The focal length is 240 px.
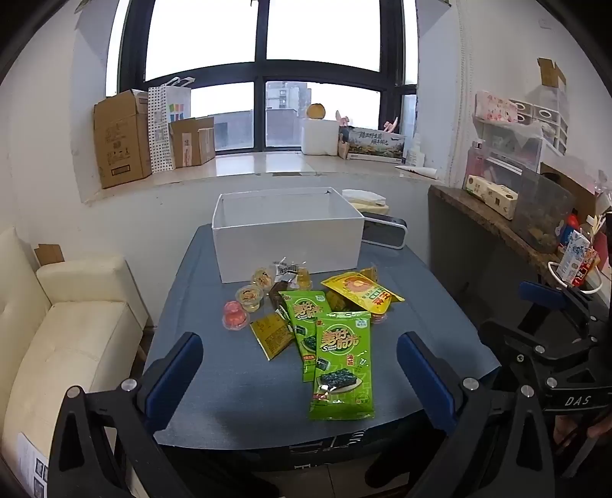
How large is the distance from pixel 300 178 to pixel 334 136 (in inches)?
17.67

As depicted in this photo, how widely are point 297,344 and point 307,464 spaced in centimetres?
48.9

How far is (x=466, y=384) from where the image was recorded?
2.50 inches

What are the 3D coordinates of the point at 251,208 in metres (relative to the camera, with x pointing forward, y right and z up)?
(0.577, -0.127, 0.143)

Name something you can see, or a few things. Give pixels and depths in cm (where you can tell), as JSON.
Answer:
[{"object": "open white box", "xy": [287, 233], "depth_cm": 41.6}, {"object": "cream sofa", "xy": [57, 333]}, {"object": "dark counter", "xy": [497, 226], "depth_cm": 49.8}, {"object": "pink jelly cup", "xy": [234, 315], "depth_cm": 35.4}, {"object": "green seaweed packet", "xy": [342, 363], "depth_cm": 27.3}, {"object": "blue-covered table", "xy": [439, 337], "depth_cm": 34.0}]

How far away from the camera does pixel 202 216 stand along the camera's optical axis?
72.5 centimetres

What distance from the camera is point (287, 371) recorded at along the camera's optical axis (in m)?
0.30

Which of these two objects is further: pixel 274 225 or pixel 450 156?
pixel 450 156

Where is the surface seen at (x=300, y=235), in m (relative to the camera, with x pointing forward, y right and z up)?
(0.425, -0.002, 0.053)

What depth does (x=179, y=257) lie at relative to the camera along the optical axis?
2.605 feet

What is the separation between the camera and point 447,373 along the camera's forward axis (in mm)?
72

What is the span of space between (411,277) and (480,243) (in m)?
0.94

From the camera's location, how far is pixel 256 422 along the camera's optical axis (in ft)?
0.77

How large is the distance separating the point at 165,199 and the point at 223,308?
0.51m

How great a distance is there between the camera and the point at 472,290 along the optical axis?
125.4 cm

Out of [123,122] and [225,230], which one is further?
[123,122]

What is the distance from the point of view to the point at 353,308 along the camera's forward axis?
35.8 centimetres

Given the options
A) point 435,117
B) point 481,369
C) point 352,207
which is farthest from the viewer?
point 435,117
